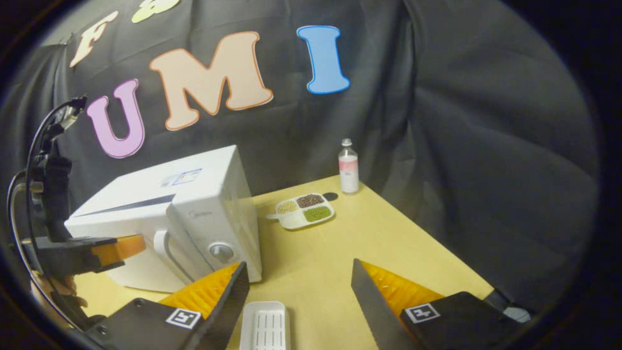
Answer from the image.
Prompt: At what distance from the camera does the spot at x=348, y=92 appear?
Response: About 65.7 cm.

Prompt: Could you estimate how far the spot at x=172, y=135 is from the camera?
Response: About 53.5 cm.

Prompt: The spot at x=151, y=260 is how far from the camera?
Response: About 24.7 cm.

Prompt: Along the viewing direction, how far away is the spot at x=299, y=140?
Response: About 68.3 cm.

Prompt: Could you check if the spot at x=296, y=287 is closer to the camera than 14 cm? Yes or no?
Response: No.

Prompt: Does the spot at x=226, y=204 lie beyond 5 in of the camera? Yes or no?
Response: Yes.

